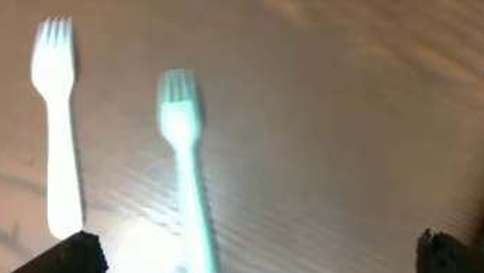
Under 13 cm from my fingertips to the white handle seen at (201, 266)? Nope.
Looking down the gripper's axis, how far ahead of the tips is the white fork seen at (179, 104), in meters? 0.22 m.
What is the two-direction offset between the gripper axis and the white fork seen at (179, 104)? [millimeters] 55 mm left, 76 mm down.
